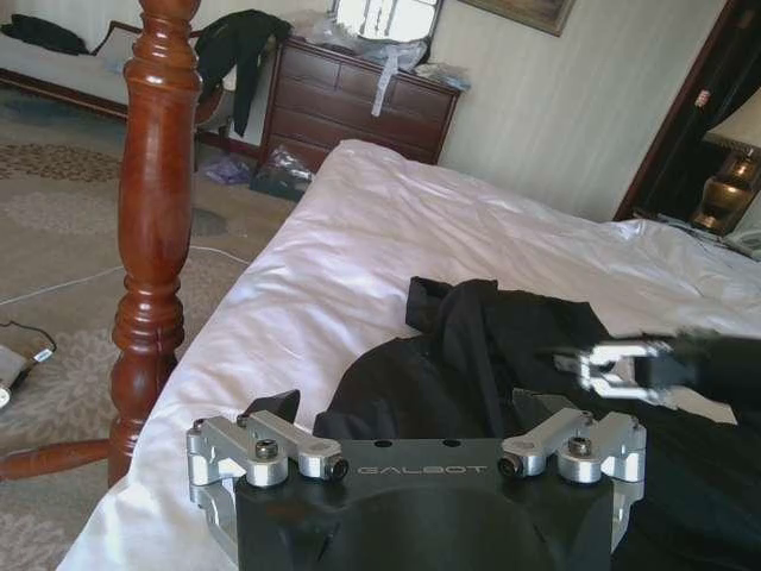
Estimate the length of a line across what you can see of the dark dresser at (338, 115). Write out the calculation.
Physical span ≈ 112.7 cm
Edge pixels: (271, 94), (441, 147)
Span in pixels = √((441 - 271)² + (147 - 94)²) = 178 px
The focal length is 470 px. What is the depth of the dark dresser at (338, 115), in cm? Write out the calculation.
Depth = focal length · physical span / span in pixels = 470 · 112.7 / 178 = 297.6 cm
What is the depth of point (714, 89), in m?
3.20
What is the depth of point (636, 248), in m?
1.58
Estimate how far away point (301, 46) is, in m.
2.81
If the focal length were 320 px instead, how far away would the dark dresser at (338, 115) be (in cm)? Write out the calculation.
Depth = focal length · physical span / span in pixels = 320 · 112.7 / 178 = 202.6 cm
